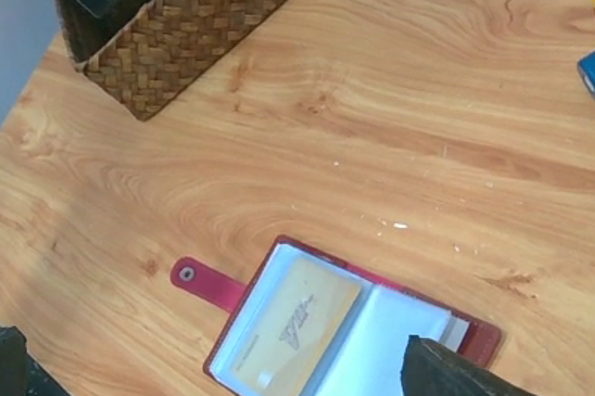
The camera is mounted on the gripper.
Prompt: From this vantage point, how far off is the tan card near (315, 295)? [centimeters]
Response: 38.1 centimetres from the camera.

Prompt: depth from camera for the red cover near (197, 279)
[centimeters]
Response: I'd estimate 45.4 centimetres.

Prompt: How big is the tan card near (315, 295) along its longest side? [centimeters]
Response: 8.4 centimetres.

